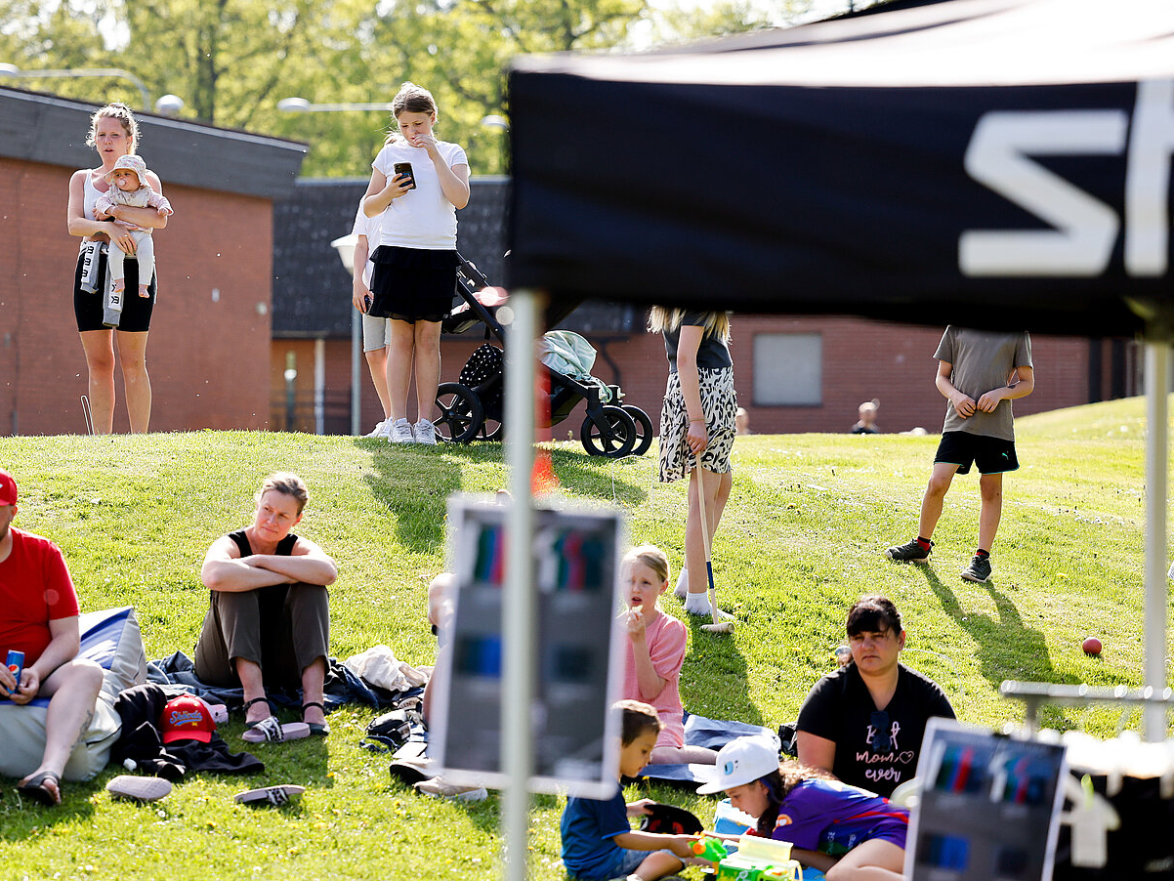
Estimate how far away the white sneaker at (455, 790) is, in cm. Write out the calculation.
Edge pixels: (416, 783), (487, 796)
Actual size across the line of sight ≈ 29.1 cm
Apparent size = √((487 − 416)² + (796 − 783)²) = 72 px
Focal length ≈ 3210 px
Depth = focal length × actual size / apparent size = 3210 × 29.1 / 72 = 1297.4 cm
